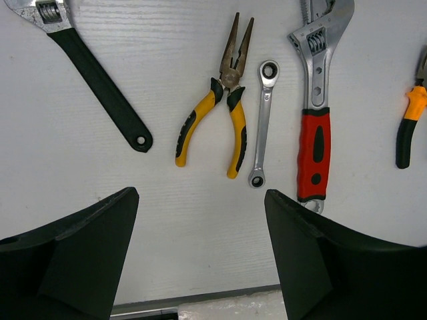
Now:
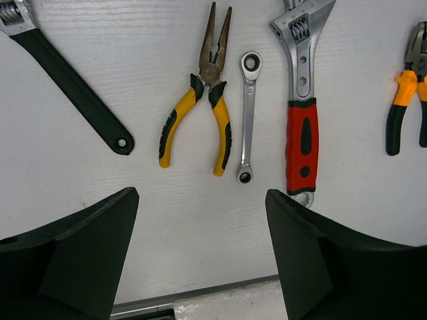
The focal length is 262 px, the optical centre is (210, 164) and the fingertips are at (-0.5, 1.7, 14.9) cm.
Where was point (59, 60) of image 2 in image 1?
[90, 58]
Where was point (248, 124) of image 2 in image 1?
[263, 130]
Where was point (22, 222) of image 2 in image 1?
[38, 212]
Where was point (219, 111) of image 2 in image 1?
[236, 115]
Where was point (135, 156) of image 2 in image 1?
[152, 154]
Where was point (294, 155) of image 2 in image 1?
[306, 161]
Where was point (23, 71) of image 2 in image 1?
[55, 66]
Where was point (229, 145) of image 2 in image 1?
[244, 148]
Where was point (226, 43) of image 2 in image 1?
[247, 50]
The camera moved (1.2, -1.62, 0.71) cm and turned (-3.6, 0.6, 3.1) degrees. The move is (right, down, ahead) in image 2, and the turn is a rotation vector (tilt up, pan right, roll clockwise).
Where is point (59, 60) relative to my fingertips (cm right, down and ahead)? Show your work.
Same point in image 1: (90, 58)
Lens distortion: small
Without the rotation = (90, 58) rotated by (3.6, -0.6, -3.1) degrees = (77, 45)
Disparity in x = 77 - 59 = 18 px
Pixels from centre = 77 - 210 = -133 px
Depth = (focal length · move right - pixels from centre · move ahead) / disparity = (262 · 1.2 - (-133) · 0.71) / 18 = (314.4 - (-94.43)) / 18 = 408.83 / 18 = 22.7 cm
Right of the camera ≈ -13.3 cm
Down from the camera ≈ -9.1 cm
Offset = (right, down, depth) - fingertips = (-13.3, -9.1, 22.7) - (-0.5, 1.7, 14.9) = (-12.8, -10.8, 7.8) cm
Between the fingers? no
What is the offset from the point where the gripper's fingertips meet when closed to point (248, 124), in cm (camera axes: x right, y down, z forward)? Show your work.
Same point in image 1: (263, 130)
Lens distortion: small
Without the rotation = (263, 130) rotated by (3.6, -0.6, -3.1) degrees = (258, 110)
Disparity in y = 110 - 124 = -14 px
Pixels from centre = 110 - 164 = -54 px
Depth = (focal length · move down - pixels from centre · move ahead) / disparity = (262 · (-1.62) - (-54) · 0.71) / (-14) = (-424.44 - (-38.34)) / (-14) = -386.1 / (-14) = 27.6 cm
Right of the camera = (x - centre x) · depth / focal length = (248 - 210) · 27.6 / 262 = 4.0 cm
Down from the camera = (y - centre y) · depth / focal length = (124 - 164) · 27.6 / 262 = -4.2 cm
Offset = (right, down, depth) - fingertips = (4.0, -4.2, 27.6) - (-0.5, 1.7, 14.9) = (4.5, -5.9, 12.7) cm
Between the fingers? no
